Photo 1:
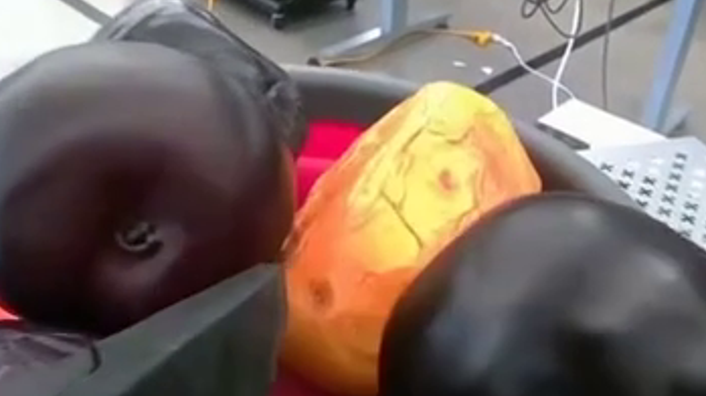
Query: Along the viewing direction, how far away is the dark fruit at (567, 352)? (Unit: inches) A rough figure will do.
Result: 3 in.
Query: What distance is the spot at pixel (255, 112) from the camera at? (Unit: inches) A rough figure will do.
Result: 5 in.
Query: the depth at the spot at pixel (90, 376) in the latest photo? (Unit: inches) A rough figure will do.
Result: 3 in.
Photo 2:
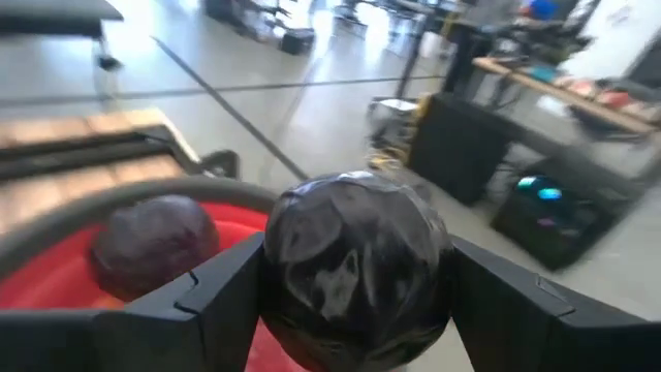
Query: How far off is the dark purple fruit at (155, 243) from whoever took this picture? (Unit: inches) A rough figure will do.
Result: 6 in.
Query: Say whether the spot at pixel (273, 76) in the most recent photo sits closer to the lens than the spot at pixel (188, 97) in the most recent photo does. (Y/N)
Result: N.
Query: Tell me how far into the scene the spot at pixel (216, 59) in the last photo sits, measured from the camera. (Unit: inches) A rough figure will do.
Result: 139 in.
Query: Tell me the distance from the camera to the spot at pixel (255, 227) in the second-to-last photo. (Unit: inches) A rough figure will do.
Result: 4 in.
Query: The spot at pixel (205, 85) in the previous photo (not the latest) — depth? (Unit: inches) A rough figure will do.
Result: 5 in.
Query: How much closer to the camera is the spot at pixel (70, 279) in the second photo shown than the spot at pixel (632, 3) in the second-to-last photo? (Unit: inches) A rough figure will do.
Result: 120 in.
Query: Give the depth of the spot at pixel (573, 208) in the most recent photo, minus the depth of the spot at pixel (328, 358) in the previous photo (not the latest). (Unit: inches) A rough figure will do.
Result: 69 in.
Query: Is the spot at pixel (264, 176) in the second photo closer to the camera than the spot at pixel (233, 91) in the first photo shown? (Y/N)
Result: N.
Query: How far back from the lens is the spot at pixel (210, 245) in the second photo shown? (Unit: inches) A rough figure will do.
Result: 7 in.
